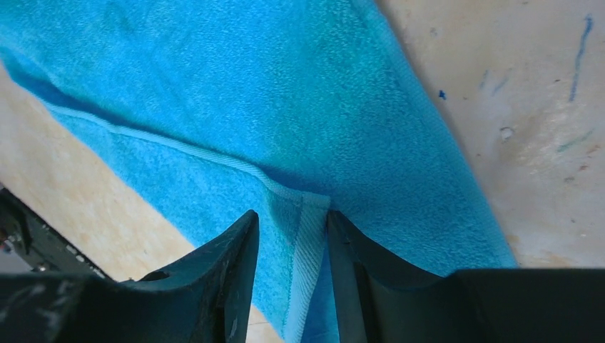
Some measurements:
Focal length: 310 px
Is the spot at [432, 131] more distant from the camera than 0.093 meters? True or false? True.
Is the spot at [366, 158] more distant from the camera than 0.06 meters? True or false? True.
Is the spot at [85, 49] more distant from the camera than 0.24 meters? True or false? False.
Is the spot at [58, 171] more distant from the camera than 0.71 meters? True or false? False.
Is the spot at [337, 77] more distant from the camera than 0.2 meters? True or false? False.
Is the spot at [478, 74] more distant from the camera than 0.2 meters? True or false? False.
